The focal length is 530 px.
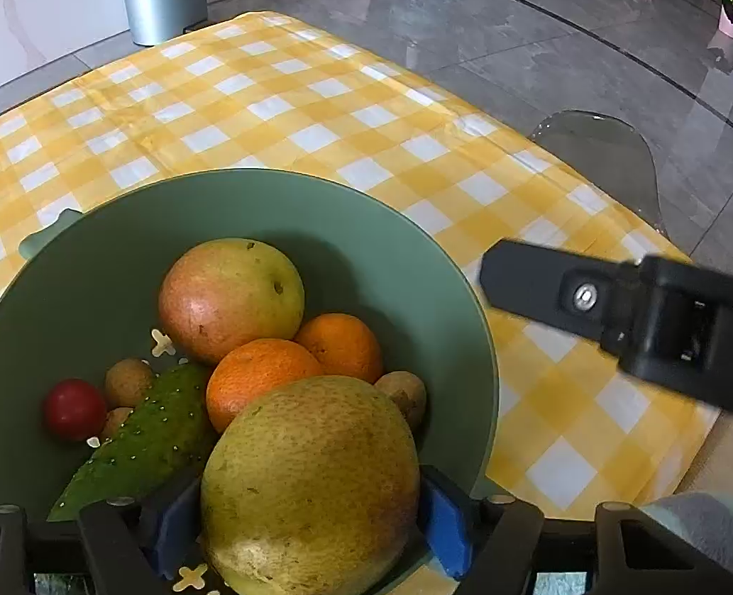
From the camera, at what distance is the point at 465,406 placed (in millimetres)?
184

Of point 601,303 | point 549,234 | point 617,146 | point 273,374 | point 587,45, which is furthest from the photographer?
point 587,45

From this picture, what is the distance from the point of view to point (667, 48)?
6.018 feet

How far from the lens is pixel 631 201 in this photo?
0.653 m

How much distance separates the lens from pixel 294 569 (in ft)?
0.347

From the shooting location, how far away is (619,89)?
1.429m

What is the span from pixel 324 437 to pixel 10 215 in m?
0.331

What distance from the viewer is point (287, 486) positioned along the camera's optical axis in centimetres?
11.0

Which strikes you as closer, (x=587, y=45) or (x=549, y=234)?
(x=549, y=234)

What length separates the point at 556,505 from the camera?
0.226 meters

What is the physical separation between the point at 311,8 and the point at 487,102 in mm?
750

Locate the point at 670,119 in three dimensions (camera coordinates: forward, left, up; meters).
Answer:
(1.363, -0.935, 0.561)

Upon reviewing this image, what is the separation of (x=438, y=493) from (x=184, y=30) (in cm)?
156.8

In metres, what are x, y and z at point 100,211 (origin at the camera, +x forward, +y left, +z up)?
(0.210, 0.116, 0.040)

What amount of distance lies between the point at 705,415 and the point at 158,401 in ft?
0.979

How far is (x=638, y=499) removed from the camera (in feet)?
0.758

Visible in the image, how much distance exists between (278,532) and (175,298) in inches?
5.22

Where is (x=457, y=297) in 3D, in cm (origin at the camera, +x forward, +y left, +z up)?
(20.2, -3.5, 0.0)

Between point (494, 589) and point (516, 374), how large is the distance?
0.211 m

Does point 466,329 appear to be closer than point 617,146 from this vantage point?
Yes

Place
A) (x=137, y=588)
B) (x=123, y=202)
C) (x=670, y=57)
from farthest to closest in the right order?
(x=670, y=57) > (x=123, y=202) > (x=137, y=588)

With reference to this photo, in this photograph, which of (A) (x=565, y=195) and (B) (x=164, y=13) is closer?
(A) (x=565, y=195)

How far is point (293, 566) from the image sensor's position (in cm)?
10.6
